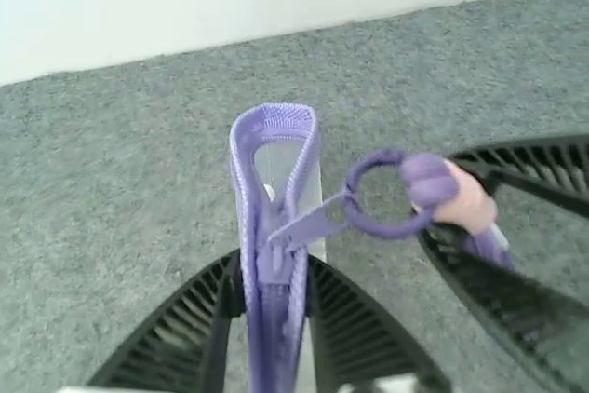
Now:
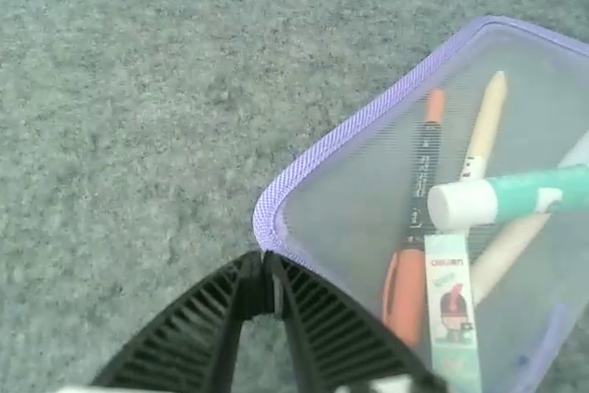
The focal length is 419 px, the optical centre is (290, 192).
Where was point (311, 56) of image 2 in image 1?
[231, 222]
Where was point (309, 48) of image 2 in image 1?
[229, 216]
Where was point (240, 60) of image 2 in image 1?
[182, 238]
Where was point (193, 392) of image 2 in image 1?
on the gripper
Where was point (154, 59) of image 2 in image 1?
[122, 251]
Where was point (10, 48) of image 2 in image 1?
[17, 266]
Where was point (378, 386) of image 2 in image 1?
on the gripper
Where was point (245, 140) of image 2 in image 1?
hidden
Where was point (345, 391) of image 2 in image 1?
on the gripper
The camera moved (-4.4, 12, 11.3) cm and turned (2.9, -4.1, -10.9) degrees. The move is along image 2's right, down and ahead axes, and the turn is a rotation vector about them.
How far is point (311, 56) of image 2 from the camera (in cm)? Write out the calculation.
Match in image 1: (231, 222)
Lens distortion: small
Corrected for the turn = (231, 222) rotated by (-2.9, 4.1, 10.9) degrees = (254, 234)
Disparity in y = 234 - 56 = 178 px
Pixels from centre = 234 - 192 = 42 px
Depth = (focal length * move down - pixels from centre * move ahead) / disparity = (419 * 12 - 42 * 11.3) / 178 = (5028 - 474.6) / 178 = 4553.4 / 178 = 25.6 cm
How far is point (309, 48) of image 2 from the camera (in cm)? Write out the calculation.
Match in image 1: (229, 216)
Lens distortion: small
Corrected for the turn = (229, 216) rotated by (-2.9, 4.1, 10.9) degrees = (254, 228)
Disparity in y = 228 - 48 = 180 px
Pixels from centre = 228 - 192 = 36 px
Depth = (focal length * move down - pixels from centre * move ahead) / disparity = (419 * 12 - 36 * 11.3) / 180 = (5028 - 406.8) / 180 = 4621.2 / 180 = 25.7 cm
